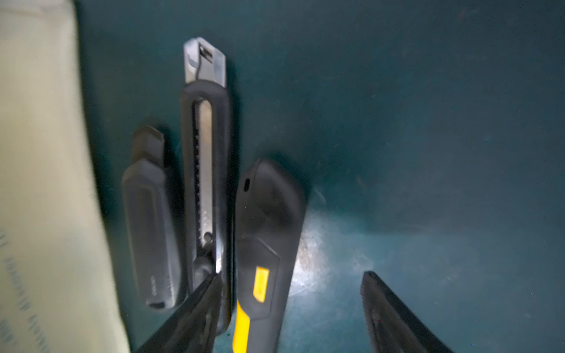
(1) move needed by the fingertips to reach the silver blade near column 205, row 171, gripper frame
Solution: Left by 4.4 centimetres, then up by 4.1 centimetres, then forward by 3.4 centimetres
